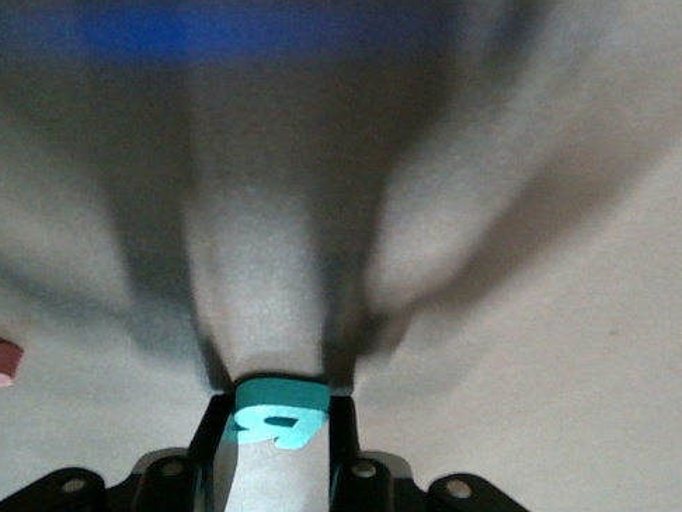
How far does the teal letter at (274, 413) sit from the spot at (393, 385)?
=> 3.4 centimetres
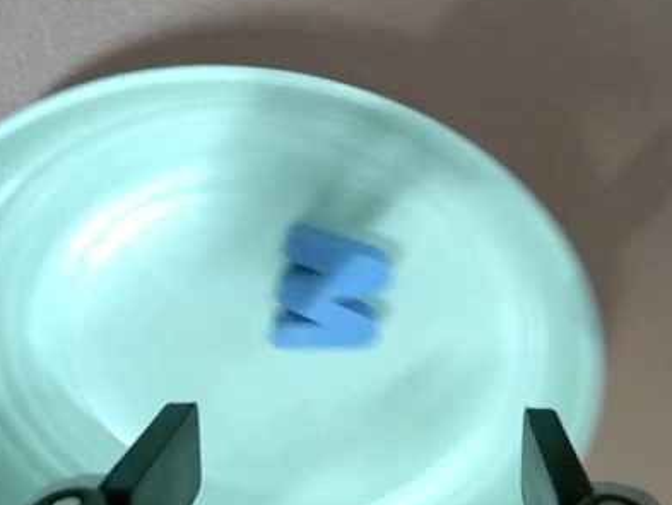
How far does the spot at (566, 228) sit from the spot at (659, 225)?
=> 2.9 centimetres
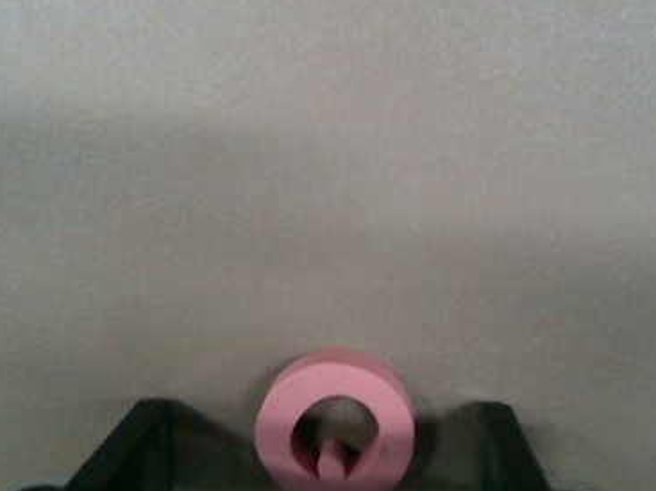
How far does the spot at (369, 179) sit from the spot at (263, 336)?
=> 4.0 centimetres
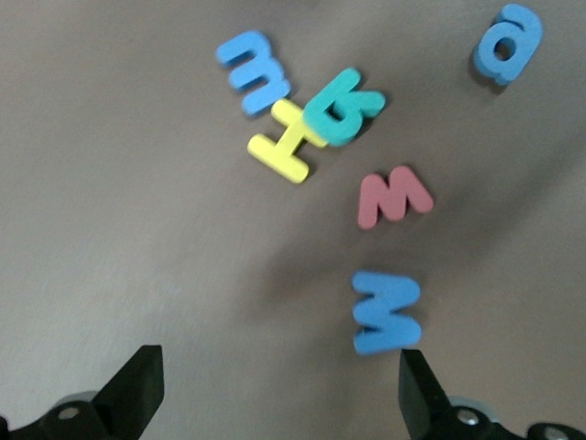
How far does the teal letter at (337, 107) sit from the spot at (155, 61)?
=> 9.5 centimetres
